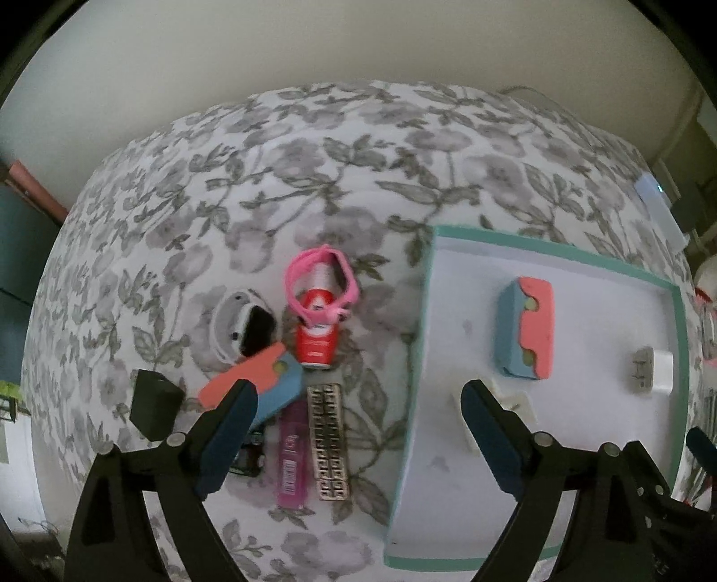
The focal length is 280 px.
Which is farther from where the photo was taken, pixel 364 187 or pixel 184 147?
pixel 184 147

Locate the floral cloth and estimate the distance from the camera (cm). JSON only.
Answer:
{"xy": [278, 147], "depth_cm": 27.6}

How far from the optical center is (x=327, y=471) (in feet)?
0.505

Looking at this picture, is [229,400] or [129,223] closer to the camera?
[229,400]

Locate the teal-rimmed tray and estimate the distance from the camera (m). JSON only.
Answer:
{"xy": [419, 358], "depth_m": 0.159}

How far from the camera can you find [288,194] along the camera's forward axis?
246 mm

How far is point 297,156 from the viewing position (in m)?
0.265

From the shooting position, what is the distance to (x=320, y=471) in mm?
155

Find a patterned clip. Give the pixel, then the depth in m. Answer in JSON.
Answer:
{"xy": [329, 441], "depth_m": 0.160}

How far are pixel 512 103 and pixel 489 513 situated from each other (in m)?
0.480

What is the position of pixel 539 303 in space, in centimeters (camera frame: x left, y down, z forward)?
(-12.7, -0.3, 16.1)

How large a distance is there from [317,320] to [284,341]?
0.142 feet

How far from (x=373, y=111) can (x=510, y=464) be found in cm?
36.3

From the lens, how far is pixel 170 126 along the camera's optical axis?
0.381 m

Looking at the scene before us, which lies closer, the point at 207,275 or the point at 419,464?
the point at 419,464

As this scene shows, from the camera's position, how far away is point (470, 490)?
0.483ft

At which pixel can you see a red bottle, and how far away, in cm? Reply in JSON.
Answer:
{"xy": [316, 343], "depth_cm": 17.8}

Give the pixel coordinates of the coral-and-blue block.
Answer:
[255,383]

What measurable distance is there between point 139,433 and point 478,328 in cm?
32.2

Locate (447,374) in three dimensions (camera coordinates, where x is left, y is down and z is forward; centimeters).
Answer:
(-6.1, 4.5, 17.6)

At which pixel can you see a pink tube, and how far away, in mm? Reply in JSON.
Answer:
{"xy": [291, 461], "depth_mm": 162}

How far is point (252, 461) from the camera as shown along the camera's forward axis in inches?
6.34

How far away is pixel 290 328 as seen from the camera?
0.204 metres
